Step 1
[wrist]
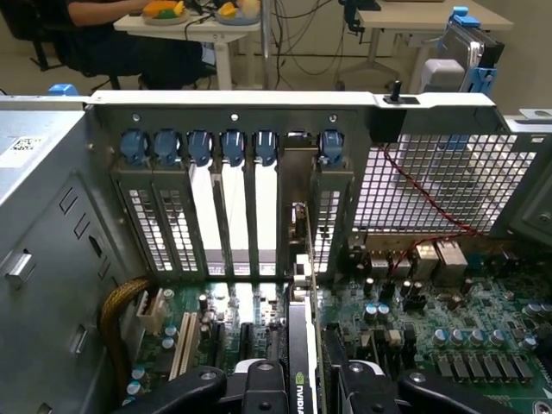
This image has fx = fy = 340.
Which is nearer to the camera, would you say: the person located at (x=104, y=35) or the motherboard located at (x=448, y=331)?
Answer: The motherboard.
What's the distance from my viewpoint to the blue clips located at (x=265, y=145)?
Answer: About 8.0 in.
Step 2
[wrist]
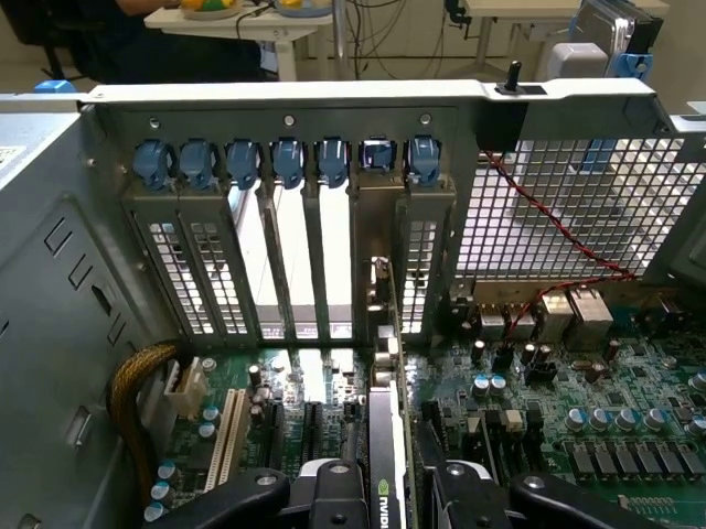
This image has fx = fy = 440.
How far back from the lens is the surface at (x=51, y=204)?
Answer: About 6.0 in.
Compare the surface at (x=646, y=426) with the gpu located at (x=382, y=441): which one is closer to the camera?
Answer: The gpu located at (x=382, y=441).
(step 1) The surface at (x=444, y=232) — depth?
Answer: About 10.6 in.
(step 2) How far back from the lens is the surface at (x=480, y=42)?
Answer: About 104.8 in.
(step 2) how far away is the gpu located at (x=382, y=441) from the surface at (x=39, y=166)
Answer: About 5.8 in.
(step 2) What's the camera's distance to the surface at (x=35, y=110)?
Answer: About 6.6 in.
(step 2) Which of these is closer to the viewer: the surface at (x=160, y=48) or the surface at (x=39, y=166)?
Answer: The surface at (x=39, y=166).
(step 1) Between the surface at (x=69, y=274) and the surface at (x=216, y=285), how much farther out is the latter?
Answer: About 4.2 in.
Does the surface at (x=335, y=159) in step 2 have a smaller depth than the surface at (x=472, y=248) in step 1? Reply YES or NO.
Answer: YES.
